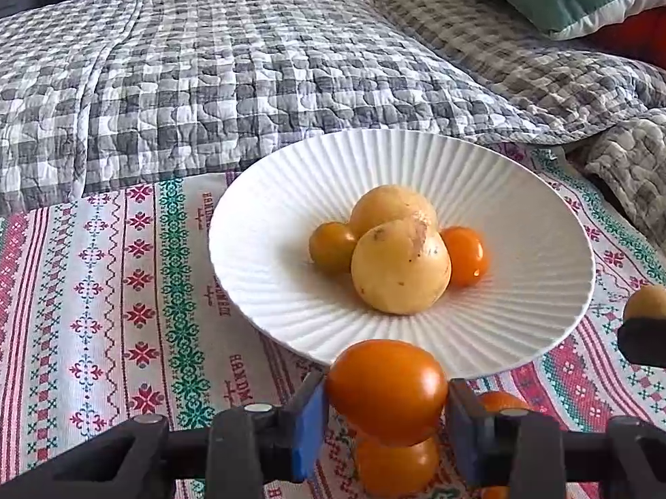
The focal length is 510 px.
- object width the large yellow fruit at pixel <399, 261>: 1.9 inches
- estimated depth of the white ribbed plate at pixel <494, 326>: 9.7 inches
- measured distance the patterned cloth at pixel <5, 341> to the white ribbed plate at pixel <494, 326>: 10.7 inches
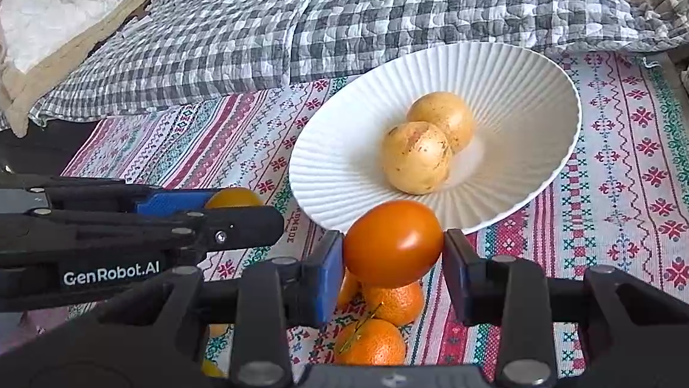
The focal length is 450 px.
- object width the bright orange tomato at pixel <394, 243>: 1.2 inches
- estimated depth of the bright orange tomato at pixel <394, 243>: 5.2 inches
